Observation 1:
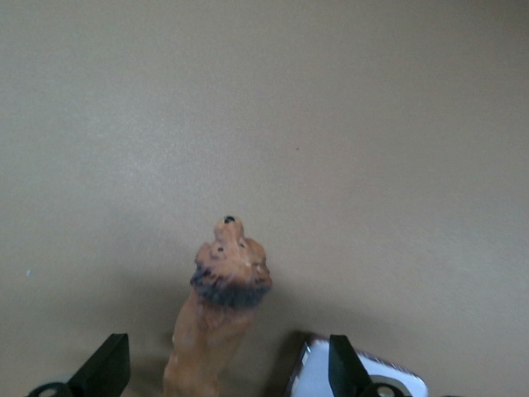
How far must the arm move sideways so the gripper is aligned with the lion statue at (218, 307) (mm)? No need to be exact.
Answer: left: 3
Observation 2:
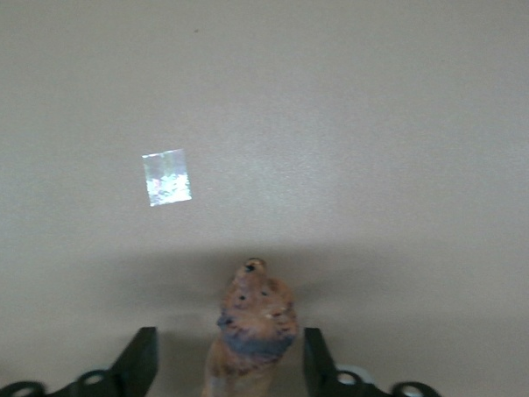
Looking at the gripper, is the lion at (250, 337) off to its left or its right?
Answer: right
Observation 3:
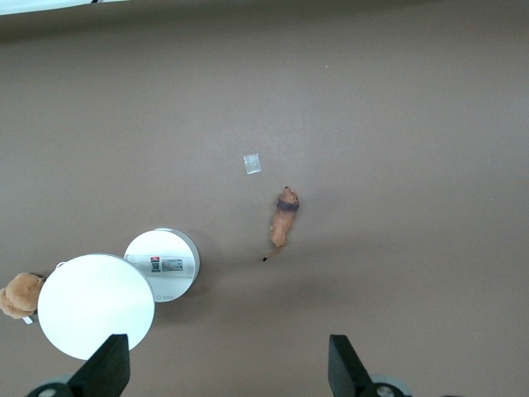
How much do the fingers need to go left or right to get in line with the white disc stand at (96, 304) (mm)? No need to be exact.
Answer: left: 156
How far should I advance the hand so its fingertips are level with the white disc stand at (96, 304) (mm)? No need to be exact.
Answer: 193
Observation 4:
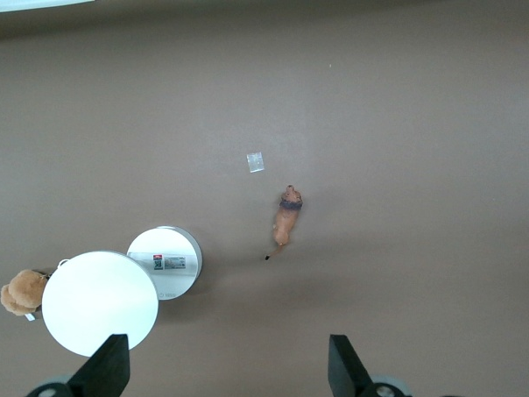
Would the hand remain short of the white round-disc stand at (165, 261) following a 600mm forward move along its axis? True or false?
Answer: false
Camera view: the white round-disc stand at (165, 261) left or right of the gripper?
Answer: left
